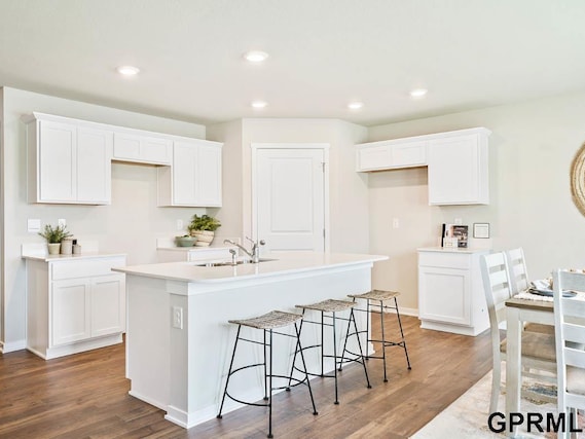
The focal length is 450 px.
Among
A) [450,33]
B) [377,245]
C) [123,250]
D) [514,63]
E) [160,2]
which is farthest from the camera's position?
[377,245]

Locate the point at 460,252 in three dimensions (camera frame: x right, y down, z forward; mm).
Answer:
(1746, 343, 4721)

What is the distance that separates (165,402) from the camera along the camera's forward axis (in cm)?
279

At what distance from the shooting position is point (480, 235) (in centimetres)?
509

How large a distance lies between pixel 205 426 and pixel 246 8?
8.10 feet

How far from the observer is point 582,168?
446 centimetres

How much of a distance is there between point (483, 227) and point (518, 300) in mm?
2804

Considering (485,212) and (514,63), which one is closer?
(514,63)

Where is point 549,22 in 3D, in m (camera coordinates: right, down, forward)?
(1.66, -1.27, 2.93)

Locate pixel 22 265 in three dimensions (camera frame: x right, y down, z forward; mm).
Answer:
(-2566, 439, 4173)

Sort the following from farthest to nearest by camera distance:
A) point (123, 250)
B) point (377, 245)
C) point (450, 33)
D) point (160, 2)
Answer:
1. point (377, 245)
2. point (123, 250)
3. point (450, 33)
4. point (160, 2)

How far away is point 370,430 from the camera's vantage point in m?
2.57

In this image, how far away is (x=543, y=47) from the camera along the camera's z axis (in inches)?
132

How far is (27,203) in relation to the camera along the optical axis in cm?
422

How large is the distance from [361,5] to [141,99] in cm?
272

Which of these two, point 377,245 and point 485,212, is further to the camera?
point 377,245

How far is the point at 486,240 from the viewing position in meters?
5.06

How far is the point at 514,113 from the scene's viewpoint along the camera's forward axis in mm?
4888

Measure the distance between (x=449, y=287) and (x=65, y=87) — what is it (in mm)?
4319

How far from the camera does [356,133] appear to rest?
5.85 meters

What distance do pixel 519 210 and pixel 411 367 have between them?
229cm

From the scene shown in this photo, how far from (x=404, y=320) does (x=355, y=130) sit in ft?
8.08
